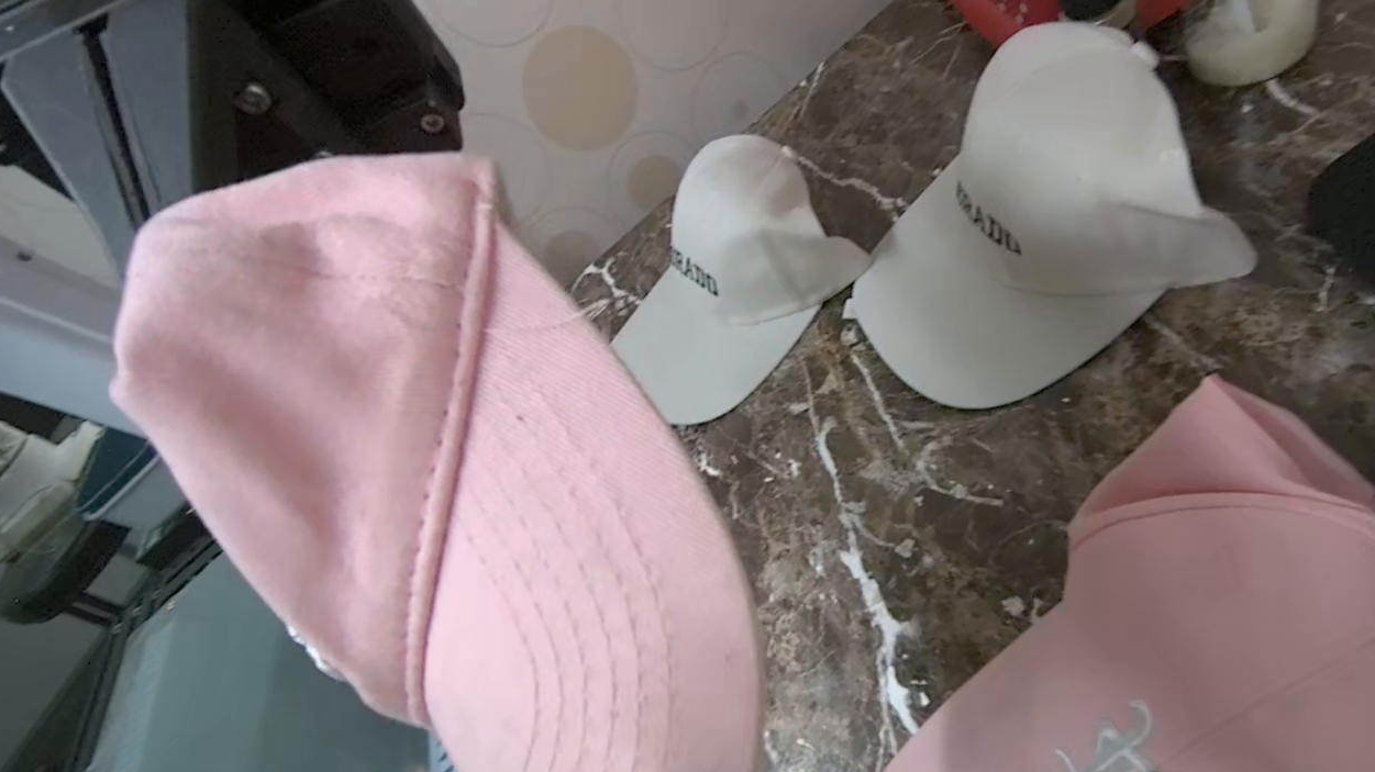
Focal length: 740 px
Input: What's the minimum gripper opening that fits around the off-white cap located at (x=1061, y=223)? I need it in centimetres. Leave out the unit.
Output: 13.0
